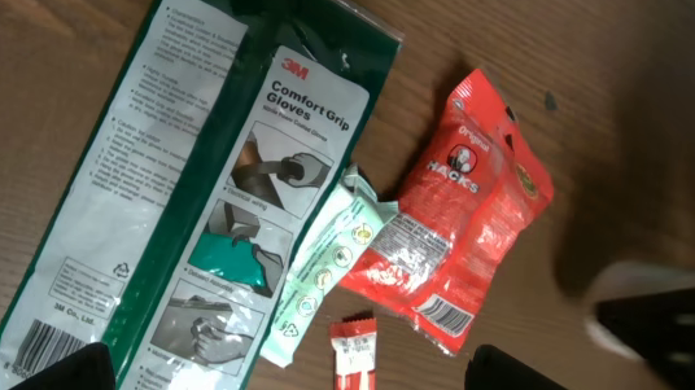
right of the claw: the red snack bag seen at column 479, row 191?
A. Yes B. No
A
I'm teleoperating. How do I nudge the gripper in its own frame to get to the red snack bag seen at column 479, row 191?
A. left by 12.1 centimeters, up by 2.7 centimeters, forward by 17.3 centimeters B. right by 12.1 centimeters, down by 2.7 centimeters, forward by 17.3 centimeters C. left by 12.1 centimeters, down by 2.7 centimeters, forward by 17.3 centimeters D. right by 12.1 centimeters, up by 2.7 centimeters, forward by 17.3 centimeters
B
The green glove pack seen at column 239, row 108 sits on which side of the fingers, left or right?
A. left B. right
A
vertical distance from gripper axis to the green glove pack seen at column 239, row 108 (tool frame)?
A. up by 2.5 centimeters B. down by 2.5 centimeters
A
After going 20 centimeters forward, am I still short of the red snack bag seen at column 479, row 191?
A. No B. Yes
A
